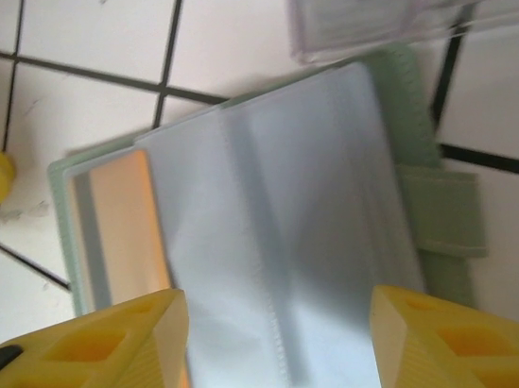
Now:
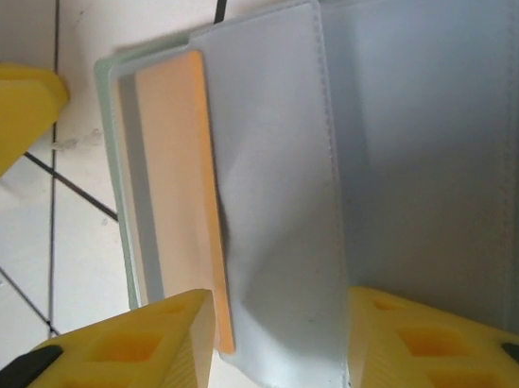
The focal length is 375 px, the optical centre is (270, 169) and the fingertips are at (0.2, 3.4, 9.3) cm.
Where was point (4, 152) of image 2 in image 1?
out of view
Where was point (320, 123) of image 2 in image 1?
[236, 196]
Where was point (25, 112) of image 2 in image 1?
out of view
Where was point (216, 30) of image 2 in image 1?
[154, 134]
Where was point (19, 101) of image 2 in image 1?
out of view
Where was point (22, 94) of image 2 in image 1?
out of view
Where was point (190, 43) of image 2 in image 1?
[135, 145]
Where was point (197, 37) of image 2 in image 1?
[140, 140]
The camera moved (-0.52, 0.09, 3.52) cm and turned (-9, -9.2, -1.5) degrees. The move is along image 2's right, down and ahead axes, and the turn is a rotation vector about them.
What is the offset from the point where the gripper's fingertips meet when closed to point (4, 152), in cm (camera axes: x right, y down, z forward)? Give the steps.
Match in image 1: out of view, so can't triangulate
Estimated depth: about 13.2 cm
Right of the camera = (x - centre x) * depth / focal length = (4 - 270) * 13.2 / 375 = -9.4 cm
Down from the camera = (y - centre y) * depth / focal length = (152 - 169) * 13.2 / 375 = -0.6 cm
From the fingertips = (right, down, depth) - fingertips = (-9.4, -0.6, 13.2) - (0.2, 3.4, 9.3) = (-9.6, -4.0, 3.9) cm
Between the fingers? no
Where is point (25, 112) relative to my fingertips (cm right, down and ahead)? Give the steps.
Match in image 1: out of view, so can't triangulate
Estimated depth: about 13.9 cm
Right of the camera = (x - centre x) * depth / focal length = (25 - 270) * 13.9 / 375 = -9.1 cm
Down from the camera = (y - centre y) * depth / focal length = (112 - 169) * 13.9 / 375 = -2.1 cm
From the fingertips = (right, down, depth) - fingertips = (-9.1, -2.1, 13.9) - (0.2, 3.4, 9.3) = (-9.3, -5.5, 4.6) cm
Between the fingers? no
